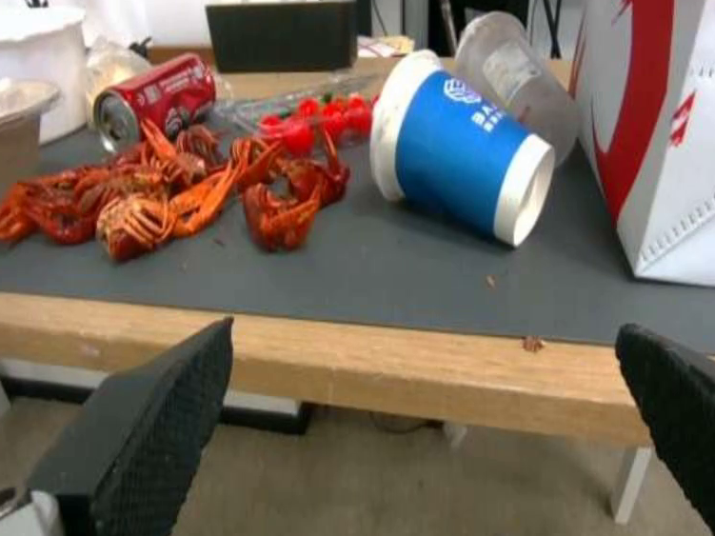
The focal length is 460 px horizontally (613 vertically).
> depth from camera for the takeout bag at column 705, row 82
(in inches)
9.6 in
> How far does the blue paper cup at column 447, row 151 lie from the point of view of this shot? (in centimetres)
32.2 cm
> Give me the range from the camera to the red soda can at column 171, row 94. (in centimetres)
50.3 cm
